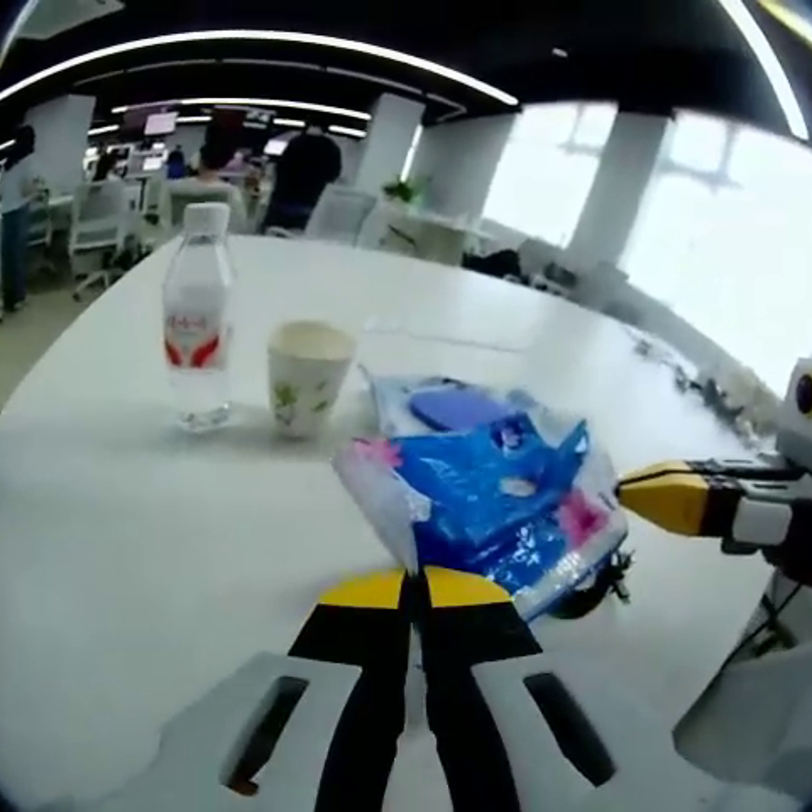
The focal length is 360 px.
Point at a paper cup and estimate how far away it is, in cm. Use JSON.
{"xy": [307, 374], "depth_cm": 25.4}
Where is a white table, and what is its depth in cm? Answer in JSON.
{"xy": [114, 508], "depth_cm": 18.4}
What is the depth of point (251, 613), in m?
0.170
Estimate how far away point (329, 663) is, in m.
0.062
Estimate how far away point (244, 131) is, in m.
2.090
